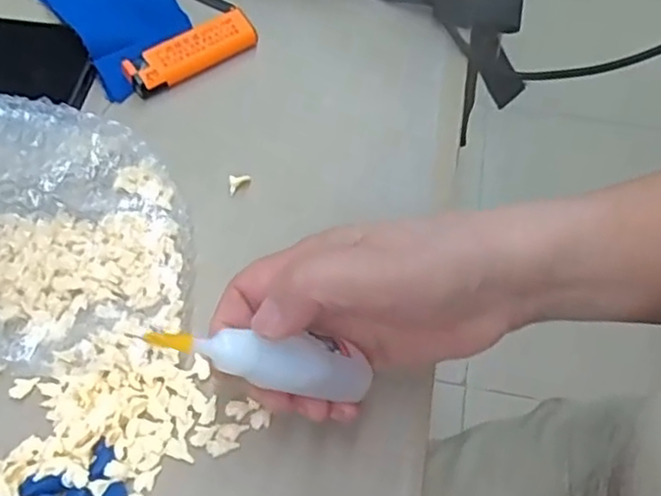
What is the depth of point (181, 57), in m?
0.40
